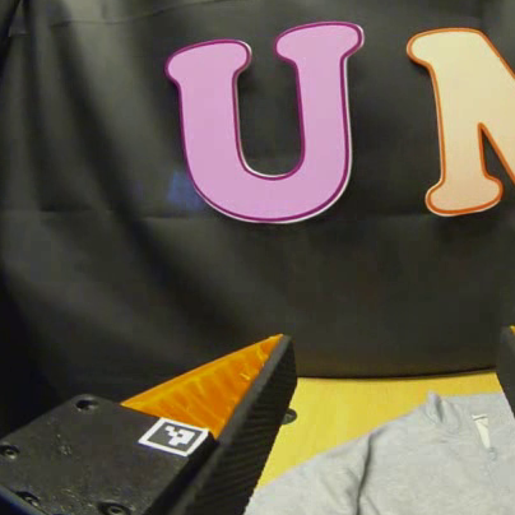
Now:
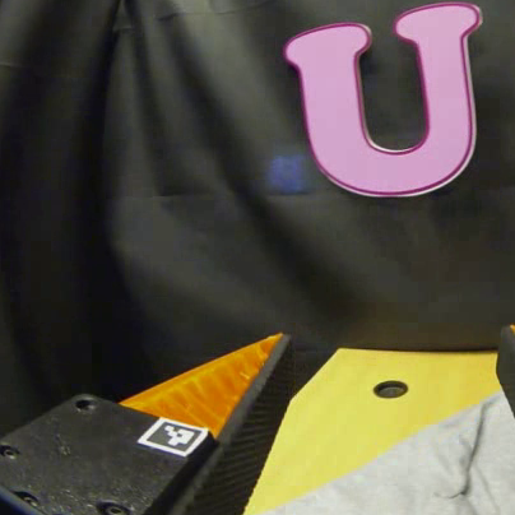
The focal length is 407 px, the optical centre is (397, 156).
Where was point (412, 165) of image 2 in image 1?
[287, 191]
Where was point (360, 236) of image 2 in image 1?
[238, 262]
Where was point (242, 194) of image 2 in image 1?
[121, 215]
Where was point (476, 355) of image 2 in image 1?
[362, 382]
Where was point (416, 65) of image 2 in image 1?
[294, 87]
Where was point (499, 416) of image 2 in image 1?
[387, 448]
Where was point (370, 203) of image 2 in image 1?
[247, 228]
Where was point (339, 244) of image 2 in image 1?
[216, 270]
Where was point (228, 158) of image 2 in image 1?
[108, 177]
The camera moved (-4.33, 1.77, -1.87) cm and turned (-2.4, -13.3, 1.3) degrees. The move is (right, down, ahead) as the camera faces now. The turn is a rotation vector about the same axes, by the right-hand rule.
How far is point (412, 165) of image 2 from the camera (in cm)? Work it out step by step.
Match in image 1: (287, 191)
Lens distortion: too large to triangulate
Depth ≈ 60.8 cm
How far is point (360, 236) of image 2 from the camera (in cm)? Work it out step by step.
Match in image 1: (238, 262)
Lens distortion: too large to triangulate
Depth ≈ 64.1 cm
